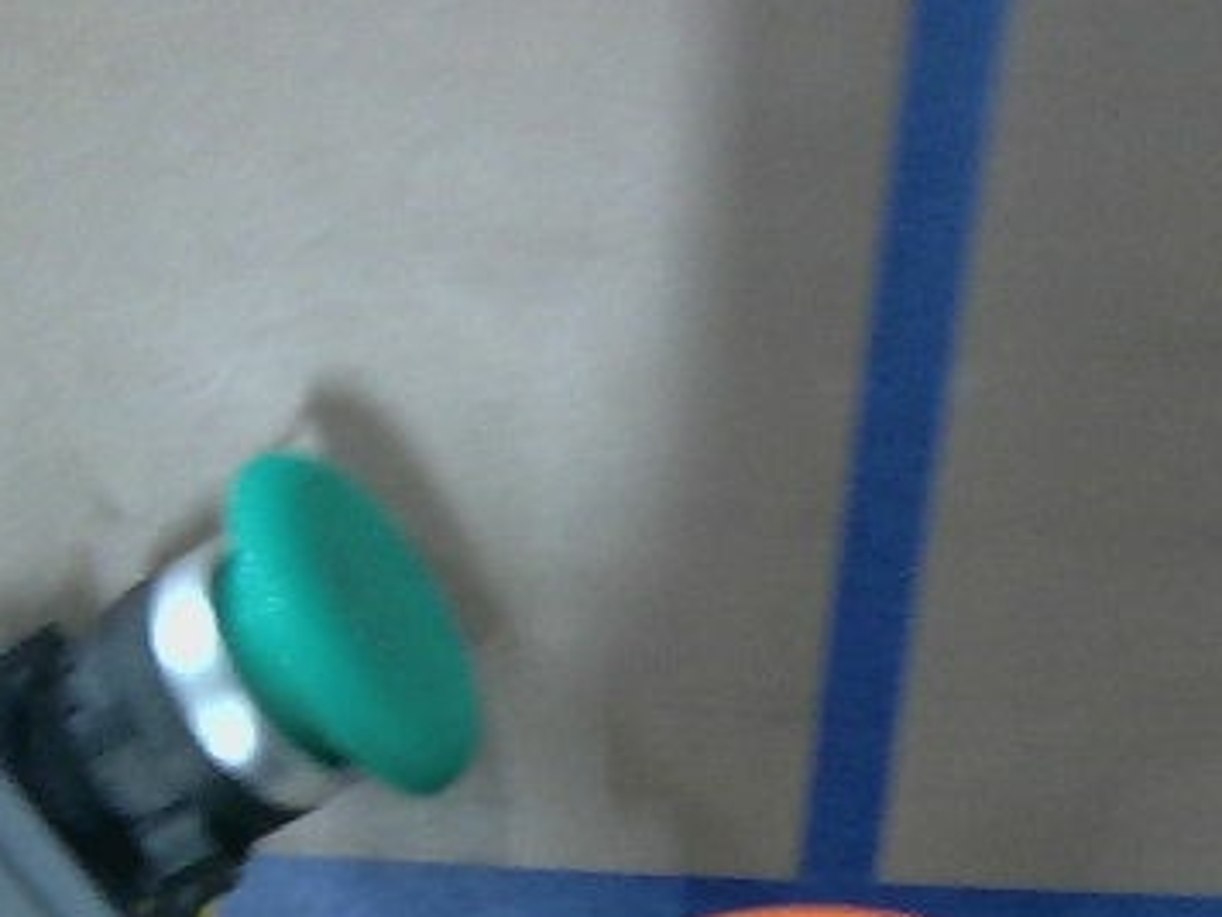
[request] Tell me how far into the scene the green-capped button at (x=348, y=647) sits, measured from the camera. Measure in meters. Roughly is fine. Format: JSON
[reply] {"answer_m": 0.15}
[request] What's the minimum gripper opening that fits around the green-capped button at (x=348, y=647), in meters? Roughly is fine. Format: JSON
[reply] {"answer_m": 0.04}
